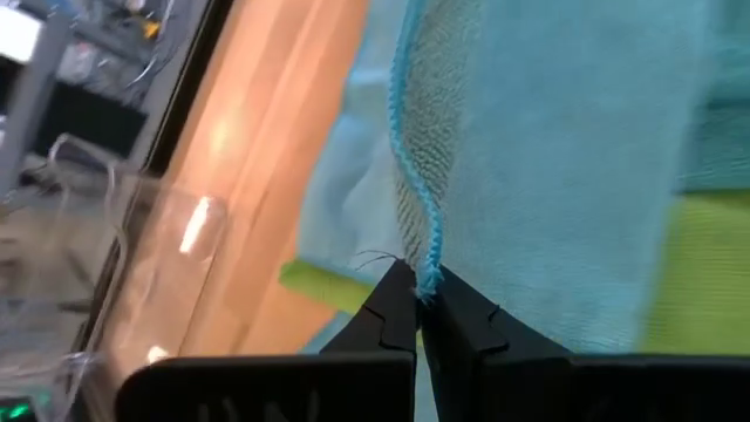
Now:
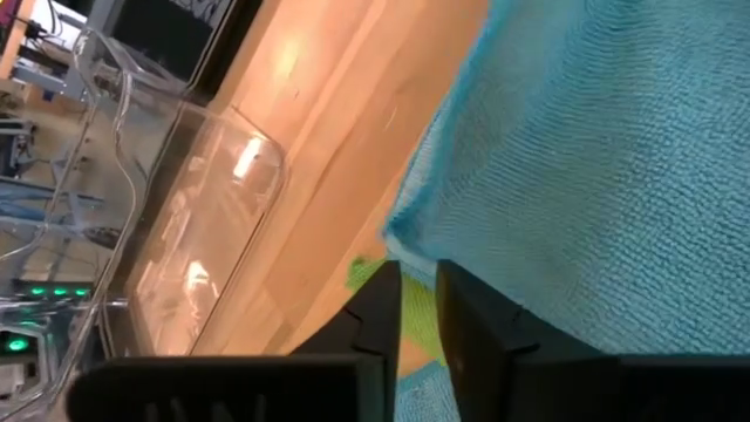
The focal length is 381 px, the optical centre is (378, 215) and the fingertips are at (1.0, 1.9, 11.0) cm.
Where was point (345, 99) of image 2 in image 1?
[265, 156]
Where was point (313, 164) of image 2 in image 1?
[248, 207]
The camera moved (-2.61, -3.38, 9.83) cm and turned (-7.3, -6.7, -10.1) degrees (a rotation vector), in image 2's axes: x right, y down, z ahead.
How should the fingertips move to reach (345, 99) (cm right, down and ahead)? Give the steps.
In image 1: (265, 156)
Lens distortion: small
Without the rotation = (265, 156) rotated by (7.3, 6.7, 10.1) degrees = (325, 92)
Parallax in x = 325 - 345 = -20 px
Pixels from centre = 325 - 378 = -53 px
Depth = (focal length * move right - pixels from centre * move ahead) / parallax = (381 * (-2.61) - (-53) * 9.83) / (-20) = (-994.41 - (-520.99)) / (-20) = -473.42 / (-20) = 23.7 cm
Right of the camera = (x - centre x) * depth / focal length = (345 - 378) * 23.7 / 381 = -2.1 cm
Down from the camera = (y - centre y) * depth / focal length = (99 - 215) * 23.7 / 381 = -7.2 cm
From the fingertips = (right, down, depth) - fingertips = (-2.1, -7.2, 23.7) - (1.0, 1.9, 11.0) = (-3.1, -9.1, 12.7) cm
Would closing now pinch that exact spot? no
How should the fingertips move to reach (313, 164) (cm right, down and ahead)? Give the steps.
In image 1: (248, 207)
Lens distortion: small
Without the rotation = (248, 207) rotated by (7.3, 6.7, 10.1) degrees = (302, 141)
Parallax in y = 141 - 164 = -23 px
Pixels from centre = 141 - 215 = -74 px
Depth = (focal length * move down - pixels from centre * move ahead) / parallax = (381 * (-3.38) - (-74) * 9.83) / (-23) = (-1287.78 - (-727.42)) / (-23) = -560.36 / (-23) = 24.4 cm
Right of the camera = (x - centre x) * depth / focal length = (313 - 378) * 24.4 / 381 = -4.2 cm
Down from the camera = (y - centre y) * depth / focal length = (164 - 215) * 24.4 / 381 = -3.3 cm
From the fingertips = (right, down, depth) - fingertips = (-4.2, -3.3, 24.4) - (1.0, 1.9, 11.0) = (-5.2, -5.2, 13.4) cm
Would closing now pinch that exact spot? no
